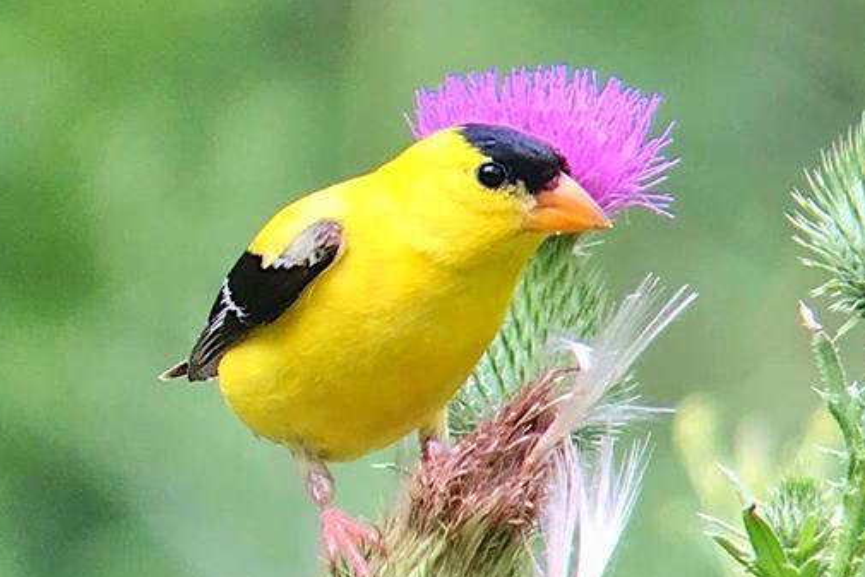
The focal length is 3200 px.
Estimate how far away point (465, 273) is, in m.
0.455
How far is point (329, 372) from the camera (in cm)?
46.4
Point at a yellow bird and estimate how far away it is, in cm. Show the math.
Position in the image: (381, 300)
Edges: (257, 430), (535, 139)
Size in the image = √((535 - 257)² + (430 - 139)²) = 402 px
True size ≈ 5.8 cm
Distance = focal length · true size / size in the image = 3200 · 5.8 / 402 = 46.2 cm
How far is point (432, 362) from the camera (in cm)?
45.5
